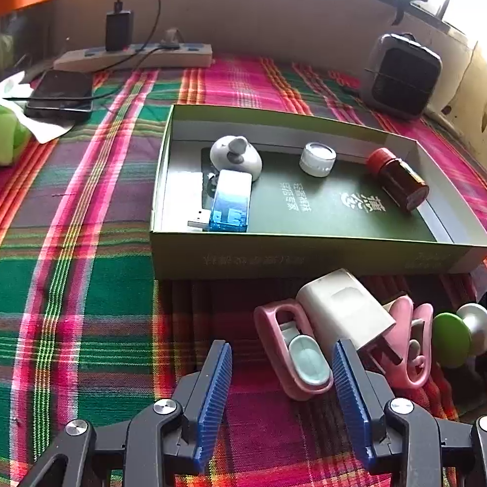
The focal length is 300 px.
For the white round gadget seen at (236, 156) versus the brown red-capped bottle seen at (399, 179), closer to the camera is the white round gadget.
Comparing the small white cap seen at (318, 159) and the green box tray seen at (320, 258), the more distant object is the small white cap.
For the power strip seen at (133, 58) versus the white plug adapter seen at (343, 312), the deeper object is the power strip.
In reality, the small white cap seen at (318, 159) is 1in wide.
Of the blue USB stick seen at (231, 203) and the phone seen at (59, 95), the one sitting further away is the phone.
